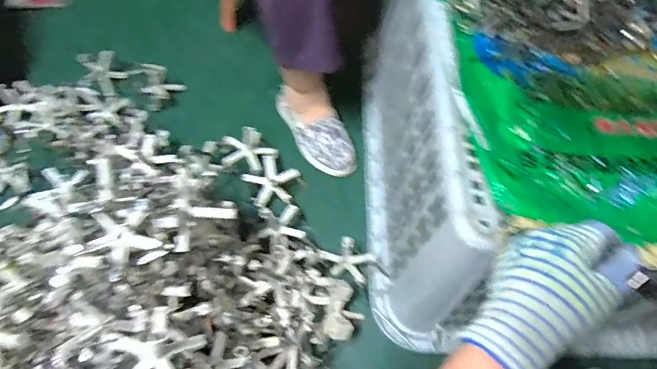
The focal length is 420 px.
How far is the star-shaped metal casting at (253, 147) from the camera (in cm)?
93.1
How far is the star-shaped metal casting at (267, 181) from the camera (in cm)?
89.8
